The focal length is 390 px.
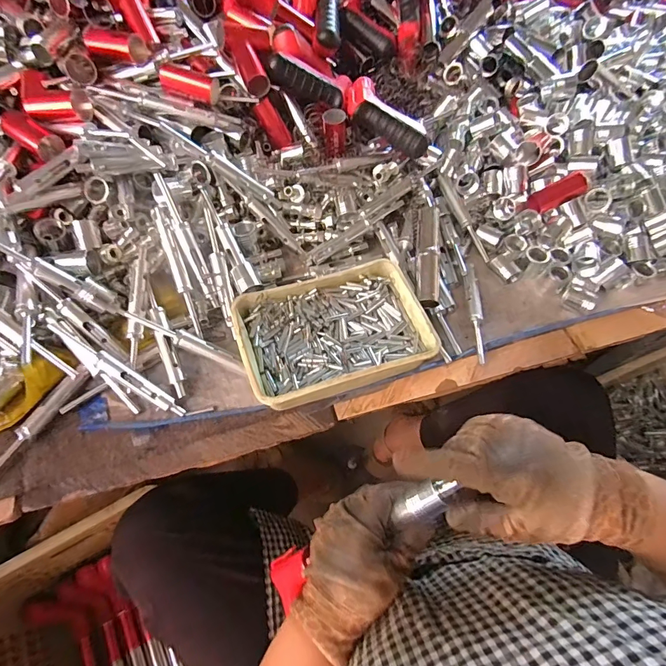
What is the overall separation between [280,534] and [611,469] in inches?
15.96

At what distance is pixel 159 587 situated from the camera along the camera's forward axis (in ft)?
1.489

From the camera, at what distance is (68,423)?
0.396 m

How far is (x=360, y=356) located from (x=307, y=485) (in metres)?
0.529

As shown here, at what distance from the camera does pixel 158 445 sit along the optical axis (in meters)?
0.392

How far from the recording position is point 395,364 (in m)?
0.408

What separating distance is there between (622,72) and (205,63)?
61.3 centimetres

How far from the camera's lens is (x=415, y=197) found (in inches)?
20.81

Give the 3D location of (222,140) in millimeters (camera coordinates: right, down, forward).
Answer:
(-138, -240, 488)

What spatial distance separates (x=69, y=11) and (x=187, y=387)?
1.574ft

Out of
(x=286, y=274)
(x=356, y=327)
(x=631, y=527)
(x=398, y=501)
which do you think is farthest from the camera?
(x=286, y=274)

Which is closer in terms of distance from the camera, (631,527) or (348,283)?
(631,527)

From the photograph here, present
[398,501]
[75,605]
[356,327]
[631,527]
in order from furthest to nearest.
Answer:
[75,605]
[356,327]
[398,501]
[631,527]

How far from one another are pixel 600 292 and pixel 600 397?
0.182 m

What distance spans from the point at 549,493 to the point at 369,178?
1.446ft

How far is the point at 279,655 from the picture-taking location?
315 mm

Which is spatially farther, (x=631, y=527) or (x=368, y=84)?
(x=368, y=84)

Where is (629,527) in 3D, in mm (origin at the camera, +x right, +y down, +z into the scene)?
(209, 137, 277)

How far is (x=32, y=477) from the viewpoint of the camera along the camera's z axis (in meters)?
0.373

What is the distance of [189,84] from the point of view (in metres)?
0.456

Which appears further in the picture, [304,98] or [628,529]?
[304,98]

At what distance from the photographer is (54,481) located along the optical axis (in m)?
0.373

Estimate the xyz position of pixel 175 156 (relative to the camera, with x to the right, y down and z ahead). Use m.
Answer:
(-0.181, -0.202, 0.451)
